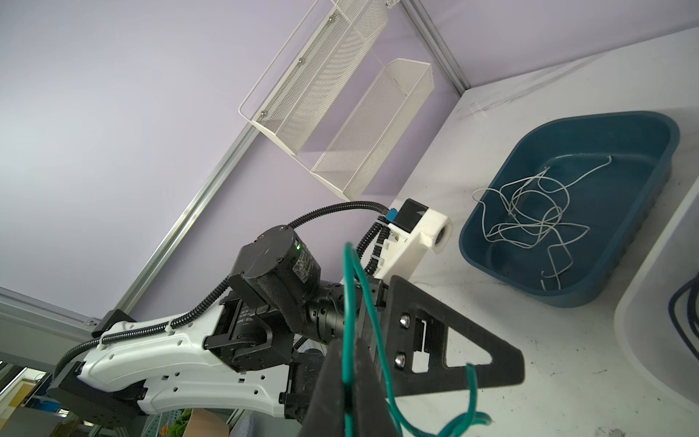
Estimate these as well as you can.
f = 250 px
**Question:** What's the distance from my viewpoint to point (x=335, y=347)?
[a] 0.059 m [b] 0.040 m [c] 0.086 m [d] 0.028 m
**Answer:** c

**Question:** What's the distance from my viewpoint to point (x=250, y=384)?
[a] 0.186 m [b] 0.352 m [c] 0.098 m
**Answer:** b

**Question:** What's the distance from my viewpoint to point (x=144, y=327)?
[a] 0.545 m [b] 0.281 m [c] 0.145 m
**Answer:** b

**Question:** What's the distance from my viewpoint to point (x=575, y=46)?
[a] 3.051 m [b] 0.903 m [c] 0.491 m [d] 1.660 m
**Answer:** c

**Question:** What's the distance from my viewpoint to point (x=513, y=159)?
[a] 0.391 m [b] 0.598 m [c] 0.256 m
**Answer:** a

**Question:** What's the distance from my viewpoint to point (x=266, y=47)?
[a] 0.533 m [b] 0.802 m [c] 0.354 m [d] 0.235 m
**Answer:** a

